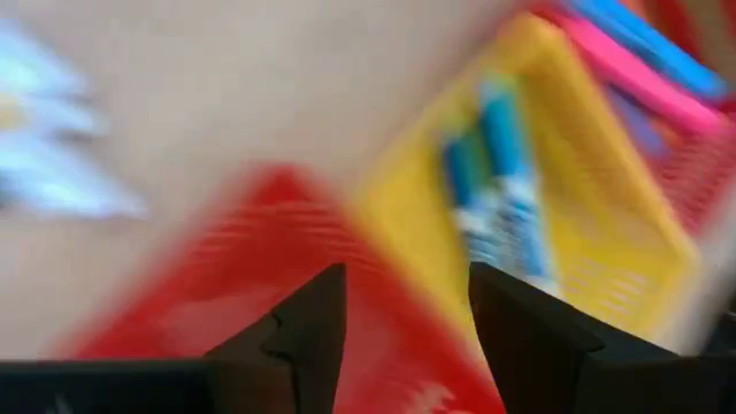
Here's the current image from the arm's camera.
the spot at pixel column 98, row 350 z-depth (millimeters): 164
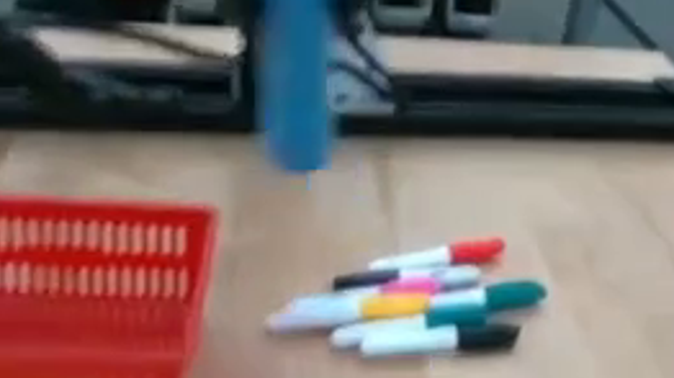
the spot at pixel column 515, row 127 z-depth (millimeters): 635
